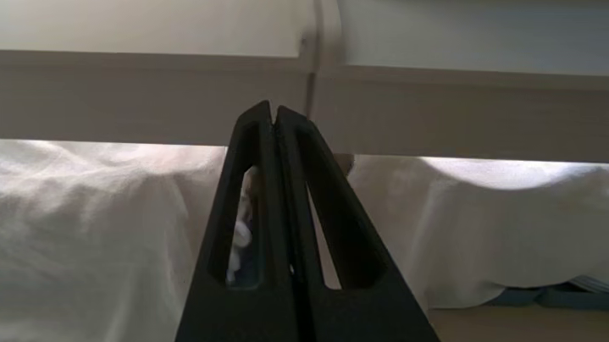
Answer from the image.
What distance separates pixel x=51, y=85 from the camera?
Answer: Its depth is about 0.427 meters.
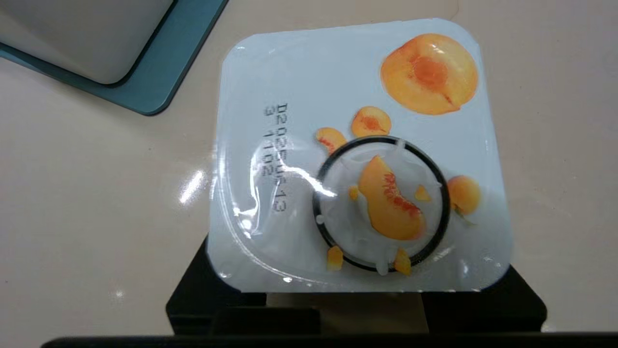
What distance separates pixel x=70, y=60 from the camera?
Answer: Its depth is about 0.141 meters.
